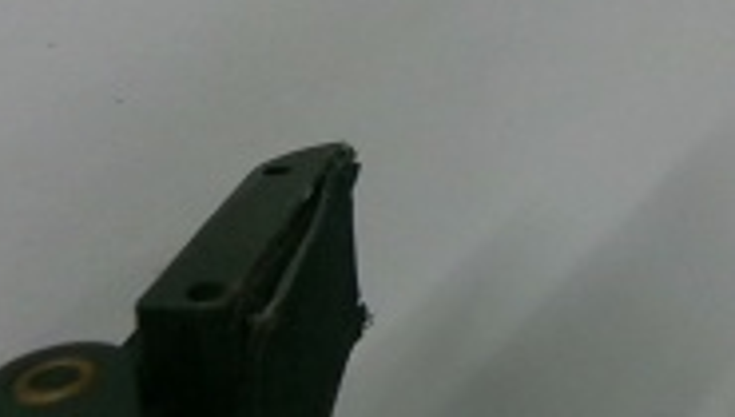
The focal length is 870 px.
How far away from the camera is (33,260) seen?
0.192 meters

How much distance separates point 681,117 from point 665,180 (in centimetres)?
1.6

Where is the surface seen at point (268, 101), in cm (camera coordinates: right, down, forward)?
(-2.1, -2.4, 19.6)

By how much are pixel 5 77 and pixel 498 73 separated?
0.108 m

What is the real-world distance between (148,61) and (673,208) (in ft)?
0.394

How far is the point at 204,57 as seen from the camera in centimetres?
20.1

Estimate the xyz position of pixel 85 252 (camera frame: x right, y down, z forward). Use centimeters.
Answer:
(-5.6, 0.8, 19.1)

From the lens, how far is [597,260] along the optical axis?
17.7 cm

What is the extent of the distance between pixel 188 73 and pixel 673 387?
0.124 metres

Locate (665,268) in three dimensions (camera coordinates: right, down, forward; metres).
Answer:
(0.062, 0.013, 0.175)

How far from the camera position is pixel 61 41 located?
0.207 metres

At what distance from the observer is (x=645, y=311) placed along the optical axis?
17.3 centimetres

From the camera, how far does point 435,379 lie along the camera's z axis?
175mm

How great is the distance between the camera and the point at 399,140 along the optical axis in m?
0.190

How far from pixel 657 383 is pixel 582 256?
3.0 cm

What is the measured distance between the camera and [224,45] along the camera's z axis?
0.202m

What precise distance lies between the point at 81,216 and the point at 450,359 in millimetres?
82

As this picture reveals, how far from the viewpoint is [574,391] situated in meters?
0.170
